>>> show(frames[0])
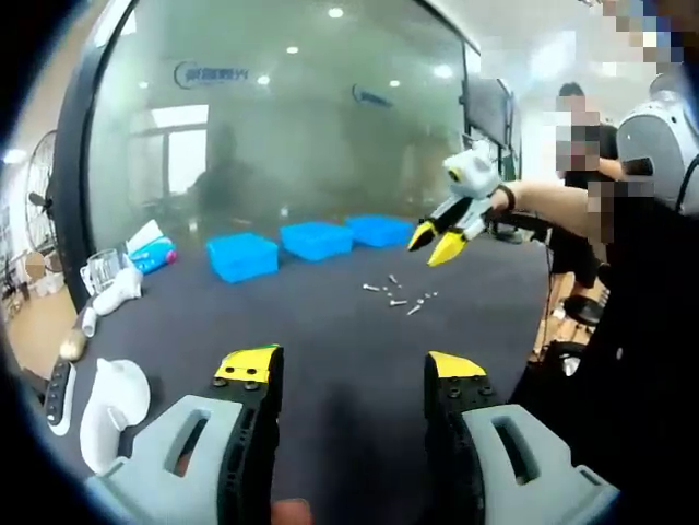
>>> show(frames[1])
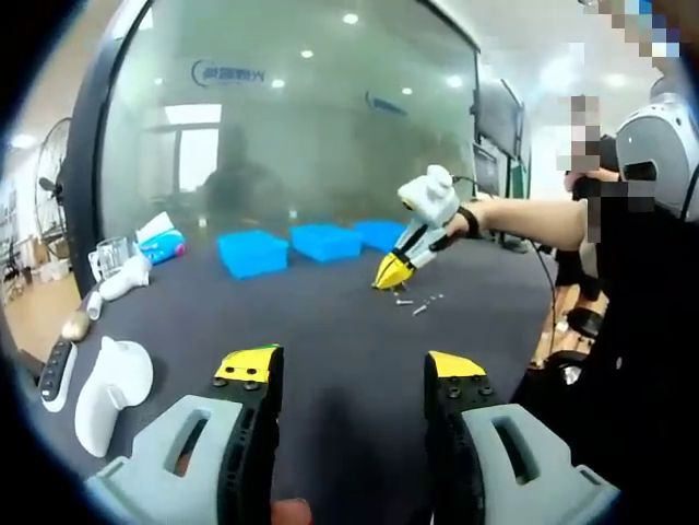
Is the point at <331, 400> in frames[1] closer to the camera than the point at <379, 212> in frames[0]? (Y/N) Y
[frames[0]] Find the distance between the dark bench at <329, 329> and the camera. ~10.4 in
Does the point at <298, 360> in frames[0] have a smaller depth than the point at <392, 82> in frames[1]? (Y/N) Y
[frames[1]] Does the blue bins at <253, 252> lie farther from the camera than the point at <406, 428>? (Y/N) Y
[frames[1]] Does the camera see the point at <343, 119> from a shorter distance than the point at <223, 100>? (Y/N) N
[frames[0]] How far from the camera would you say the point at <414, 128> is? ~38.5 in
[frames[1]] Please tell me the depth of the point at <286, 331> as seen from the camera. ~9.8 in
